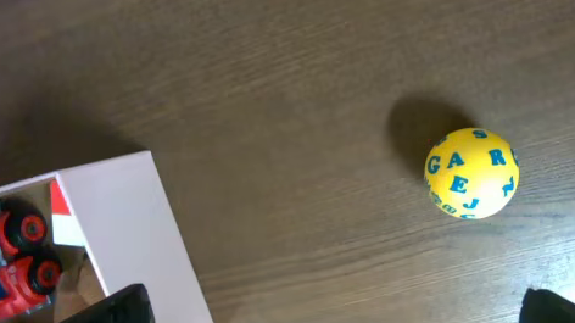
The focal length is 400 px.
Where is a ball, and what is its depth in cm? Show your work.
Pixel: (473, 176)
Endpoints: (425, 173), (518, 173)
Span in pixels = 518 - 425 = 93 px
Physical span ≈ 6.2 cm
Distance from the camera = focal length · physical span / span in pixels = 400 · 6.2 / 93 = 26.7 cm
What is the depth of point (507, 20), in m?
0.305
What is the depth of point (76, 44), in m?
0.332
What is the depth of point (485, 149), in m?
0.264
